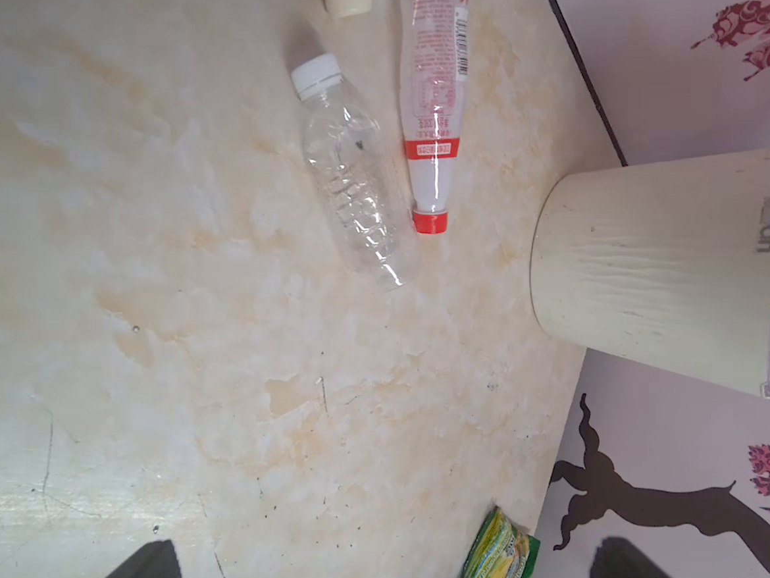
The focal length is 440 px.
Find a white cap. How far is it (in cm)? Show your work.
Location: (316, 76)
Endpoints: (294, 86), (338, 64)
Size in pixels = sqrt((338 - 294)^2 + (86 - 64)^2) = 49 px
Real size: about 3.2 cm
Distance = focal length * real size / size in pixels = 440 * 3.2 / 49 = 28.7 cm
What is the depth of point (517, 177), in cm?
52.1
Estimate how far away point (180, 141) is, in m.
0.263
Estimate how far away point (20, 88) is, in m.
0.210
